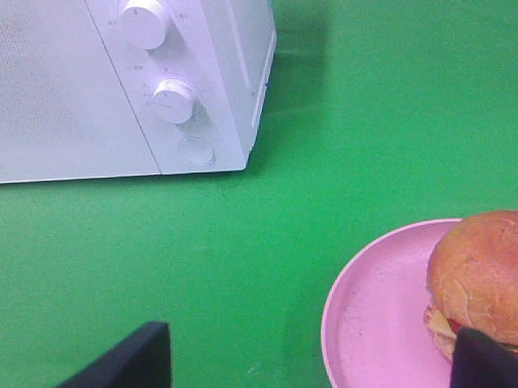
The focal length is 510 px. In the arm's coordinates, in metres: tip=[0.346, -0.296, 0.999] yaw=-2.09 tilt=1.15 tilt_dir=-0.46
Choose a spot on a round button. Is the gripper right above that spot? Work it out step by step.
Round button: at (145, 21)
Where the gripper would land: below the image
Gap right in the image ≈ -0.133 m
Gap up in the image ≈ 0.333 m
Image right, in the arm's axes = (cos(yaw), sin(yaw)) = (cos(-2.09), sin(-2.09)) = (-0.496, -0.868)
Image up, in the arm's axes = (-sin(yaw), cos(yaw)) = (0.868, -0.496)
Move = gap right × image right + gap up × image up = -0.133 × (-0.496, -0.868) + 0.333 × (0.868, -0.496) = (0.355, -0.050) m
New position = tip + move = (0.346, -0.296) + (0.355, -0.050) = (0.701, -0.346) m
Length of the move = √(0.355² + (-0.050)²) = 0.359 m
Lined up (within 0.02 m)? 0.359 ≥ 0.02, so no
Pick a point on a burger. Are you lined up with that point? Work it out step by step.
Burger: at (513, 276)
Where the gripper would land: below the image
Gap right in the image ≈ 0.101 m
Gap up in the image ≈ 0.126 m
Image right, in the arm's axes = (cos(yaw), sin(yaw)) = (cos(-2.09), sin(-2.09)) = (-0.496, -0.868)
Image up, in the arm's axes = (-sin(yaw), cos(yaw)) = (0.868, -0.496)
Move = gap right × image right + gap up × image up = 0.101 × (-0.496, -0.868) + 0.126 × (0.868, -0.496) = (0.059, -0.150) m
New position = tip + move = (0.346, -0.296) + (0.059, -0.150) = (0.405, -0.446) m
Length of the move = √(0.059² + (-0.150)²) = 0.161 m
Lined up (within 0.02 m)? 0.161 ≥ 0.02, so no
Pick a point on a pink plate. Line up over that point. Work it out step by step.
Pink plate: at (387, 372)
Where the gripper would land: below the image
Gap right in the image ≈ 0.027 m
Gap up in the image ≈ 0.124 m
Image right, in the arm's axes = (cos(yaw), sin(yaw)) = (cos(-2.09), sin(-2.09)) = (-0.496, -0.868)
Image up, in the arm's axes = (-sin(yaw), cos(yaw)) = (0.868, -0.496)
Move = gap right × image right + gap up × image up = 0.027 × (-0.496, -0.868) + 0.124 × (0.868, -0.496) = (0.094, -0.085) m
New position = tip + move = (0.346, -0.296) + (0.094, -0.085) = (0.440, -0.381) m
Length of the move = √(0.094² + (-0.085)²) = 0.127 m
Lined up before the move (within 0.02 m)? 0.127 ≥ 0.02, so no
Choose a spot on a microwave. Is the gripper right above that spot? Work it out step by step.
Microwave: at (106, 87)
Where the gripper would land: below the image
Gap right in the image ≈ -0.197 m
Gap up in the image ≈ 0.354 m
Image right, in the arm's axes = (cos(yaw), sin(yaw)) = (cos(-2.09), sin(-2.09)) = (-0.496, -0.868)
Image up, in the arm's axes = (-sin(yaw), cos(yaw)) = (0.868, -0.496)
Move = gap right × image right + gap up × image up = -0.197 × (-0.496, -0.868) + 0.354 × (0.868, -0.496) = (0.405, -0.005) m
New position = tip + move = (0.346, -0.296) + (0.405, -0.005) = (0.751, -0.301) m
Length of the move = √(0.405² + (-0.005)²) = 0.405 m
Lined up (within 0.02 m)? 0.405 ≥ 0.02, so no
